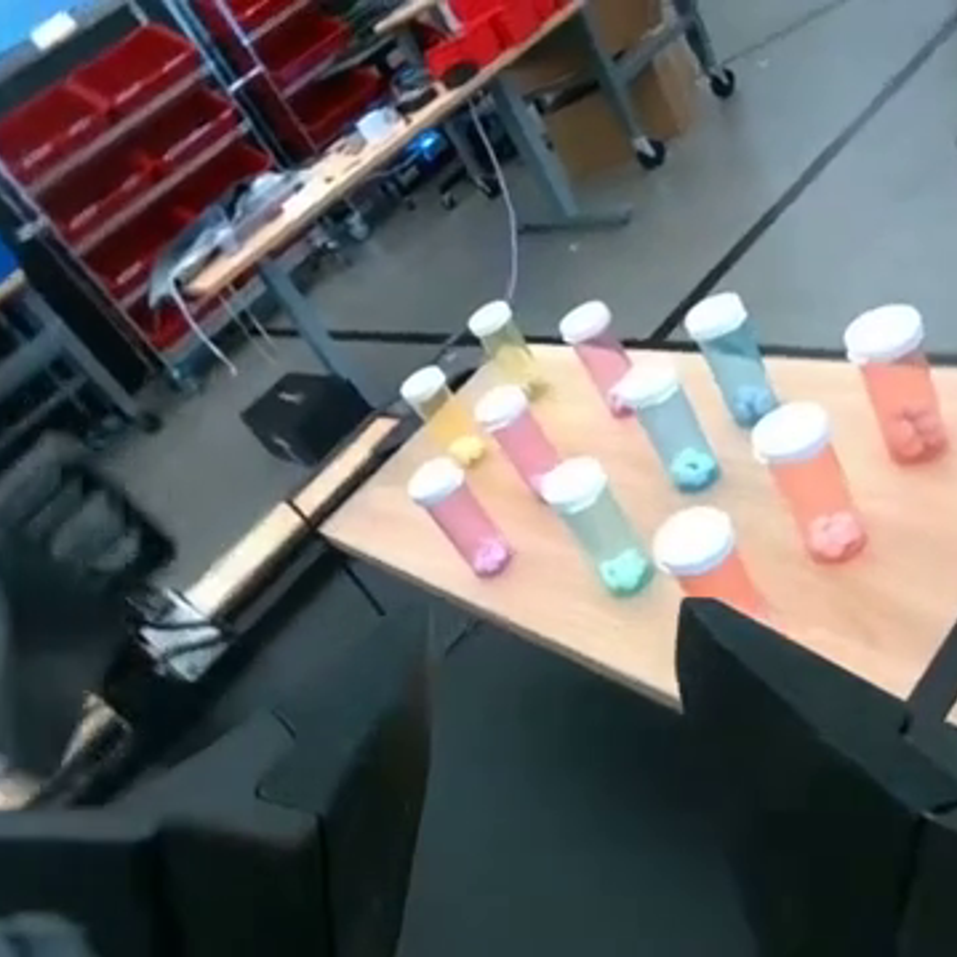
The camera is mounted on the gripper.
Question: Distance the end effector must still advance to draw level with the yellow bottle at [494, 329]? (in cm) Leave out the unit.
Answer: 42.7

Question: Where's the pink medicine bottle at [441, 491] relative to the claw, left or right?
Answer: left

Question: Estimate how much forward motion is left before the fingertips draw level with the pink medicine bottle at [441, 491]. (in cm) Leave out the unit.
Answer: 28.7

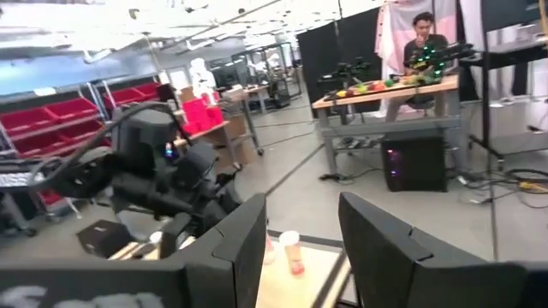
Question: Distance the end effector must still advance to draw level with the white cap at [289, 235]? (in cm) Leave out the unit.
Answer: 24.0

